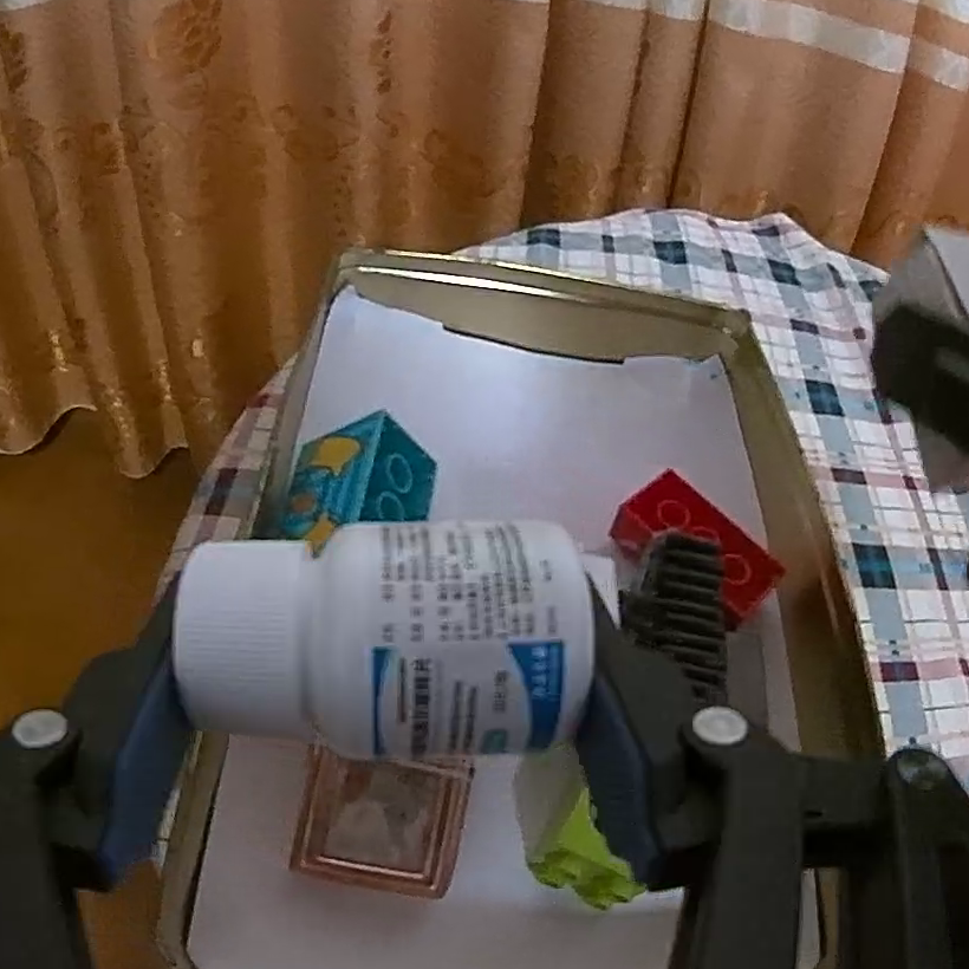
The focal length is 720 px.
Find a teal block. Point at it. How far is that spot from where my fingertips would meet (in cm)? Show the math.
Where the fingertips would meet: pixel (377, 594), depth ≈ 13.1 cm
Teal block: pixel (369, 470), depth ≈ 21.8 cm
Forward = object depth - fingertip depth = 21.8 - 13.1 = 8.7 cm
Right of the fingertips ≈ -0.3 cm
Down from the fingertips ≈ -1.5 cm
Distance = sqrt(forward^2 + right^2 + down^2) = sqrt(8.7^2 + (-0.3)^2 + (-1.5)^2) = 8.8 cm
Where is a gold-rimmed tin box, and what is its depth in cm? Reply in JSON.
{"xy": [801, 470], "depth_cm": 24.3}
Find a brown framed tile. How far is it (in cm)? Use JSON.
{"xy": [383, 819], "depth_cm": 16.7}
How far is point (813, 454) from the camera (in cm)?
31.1
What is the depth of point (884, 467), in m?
0.30
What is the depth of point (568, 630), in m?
0.09
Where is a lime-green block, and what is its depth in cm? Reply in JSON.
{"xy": [577, 856], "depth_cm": 15.4}
